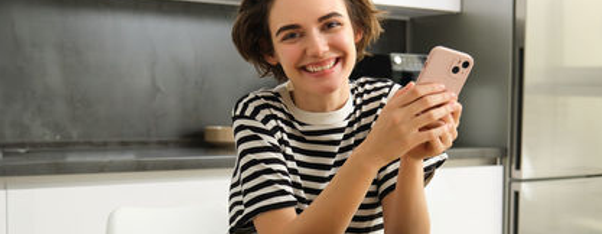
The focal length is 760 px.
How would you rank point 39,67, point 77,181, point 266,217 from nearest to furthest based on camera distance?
1. point 266,217
2. point 77,181
3. point 39,67

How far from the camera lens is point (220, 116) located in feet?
9.63

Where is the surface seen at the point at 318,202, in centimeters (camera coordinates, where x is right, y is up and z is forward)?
(3, -13, 119)

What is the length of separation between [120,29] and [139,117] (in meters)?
0.32

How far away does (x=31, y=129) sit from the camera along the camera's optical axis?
8.61 feet

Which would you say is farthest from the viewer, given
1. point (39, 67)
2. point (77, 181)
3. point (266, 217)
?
point (39, 67)

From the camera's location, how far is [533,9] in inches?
111

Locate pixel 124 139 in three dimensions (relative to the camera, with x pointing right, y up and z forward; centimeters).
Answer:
(-63, -8, 278)

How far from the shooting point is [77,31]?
2.69 meters

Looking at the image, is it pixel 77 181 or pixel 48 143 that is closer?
pixel 77 181

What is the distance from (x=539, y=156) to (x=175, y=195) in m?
1.42

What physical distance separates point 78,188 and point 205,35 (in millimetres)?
958

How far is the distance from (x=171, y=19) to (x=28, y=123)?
2.04 ft

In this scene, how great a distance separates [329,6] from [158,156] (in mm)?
1091

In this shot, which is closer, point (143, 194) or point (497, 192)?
point (143, 194)

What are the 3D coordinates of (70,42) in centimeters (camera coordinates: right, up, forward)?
(-79, 25, 268)

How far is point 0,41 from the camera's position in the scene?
258 cm

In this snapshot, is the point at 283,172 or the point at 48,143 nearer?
the point at 283,172

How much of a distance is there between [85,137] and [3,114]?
0.90ft

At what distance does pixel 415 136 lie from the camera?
114 cm

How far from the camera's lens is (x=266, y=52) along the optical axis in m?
1.48

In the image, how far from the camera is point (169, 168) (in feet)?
7.37

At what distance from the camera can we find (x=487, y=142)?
2971 millimetres
